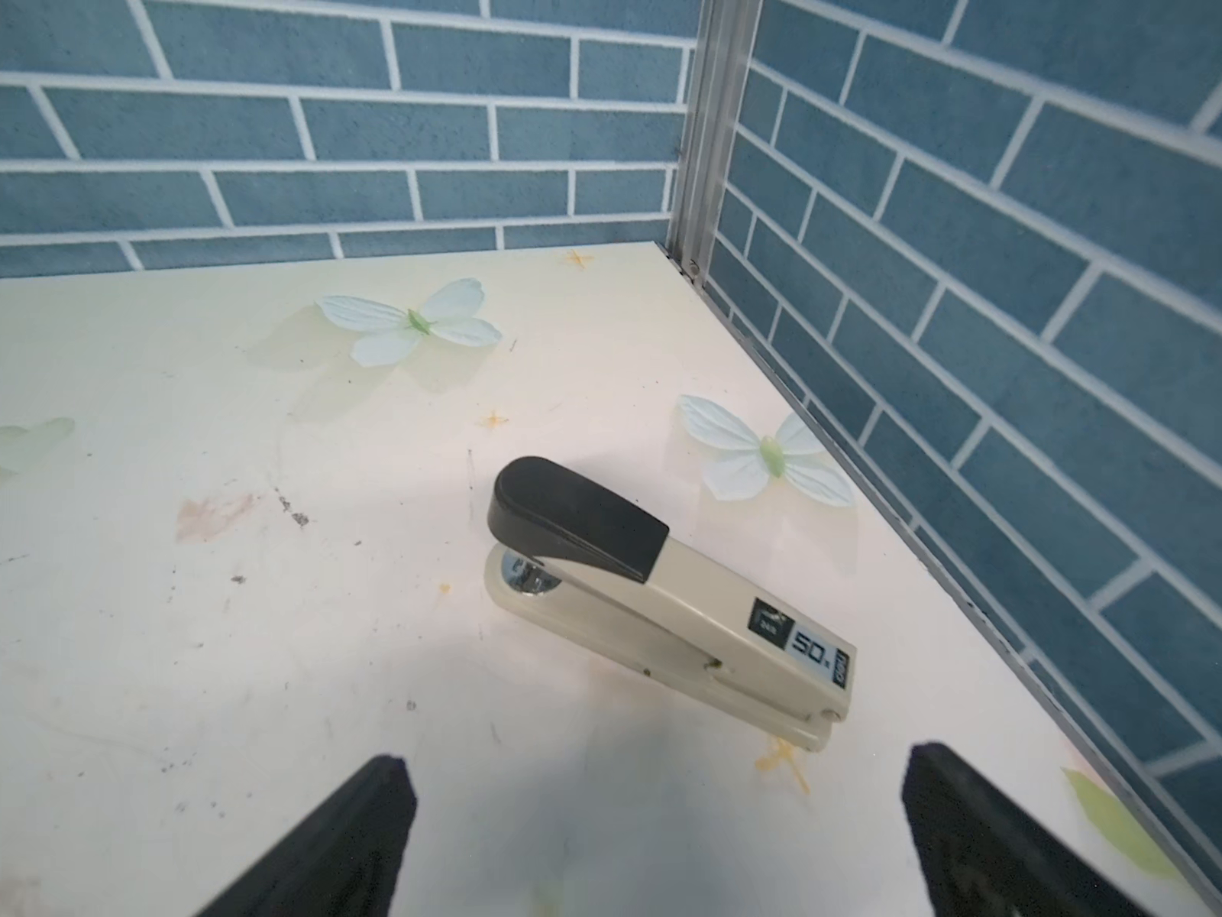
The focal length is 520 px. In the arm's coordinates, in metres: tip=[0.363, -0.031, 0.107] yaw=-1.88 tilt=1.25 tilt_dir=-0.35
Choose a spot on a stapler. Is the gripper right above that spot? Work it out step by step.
Stapler: at (588, 568)
Spot straight below the gripper: (608, 876)
Error right in the picture ≈ -0.014 m
Error up in the picture ≈ 0.074 m
Picture right, in the arm's axes = (cos(yaw), sin(yaw)) = (cos(-1.88), sin(-1.88)) = (-0.304, -0.953)
Picture up, in the arm's axes = (-sin(yaw), cos(yaw)) = (0.953, -0.304)
Move = error right × picture right + error up × picture up = -0.014 × (-0.304, -0.953) + 0.074 × (0.953, -0.304) = (0.075, -0.009) m
New position = tip + move = (0.363, -0.031) + (0.075, -0.009) = (0.438, -0.040) m
Distance to move = √(0.075² + (-0.009)²) = 0.076 m
Lined up (within 0.02 m)? 0.076 ≥ 0.02, so no
